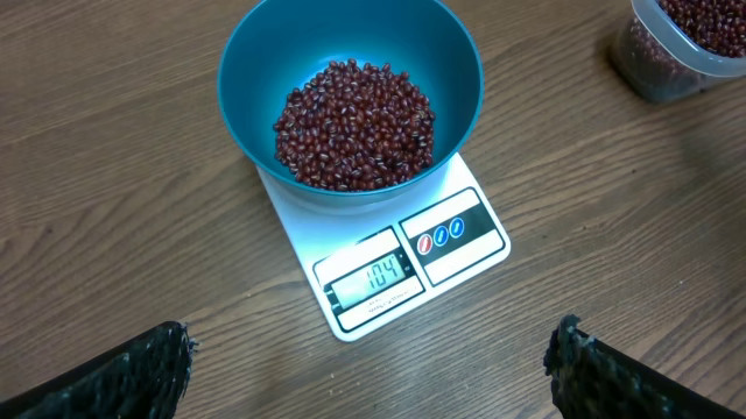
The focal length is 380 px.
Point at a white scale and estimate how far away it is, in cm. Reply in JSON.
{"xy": [389, 251], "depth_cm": 28.7}
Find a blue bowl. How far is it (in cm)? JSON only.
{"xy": [296, 34], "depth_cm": 28.6}
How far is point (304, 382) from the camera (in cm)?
27.4
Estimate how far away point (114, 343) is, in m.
0.278
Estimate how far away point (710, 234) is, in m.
0.318
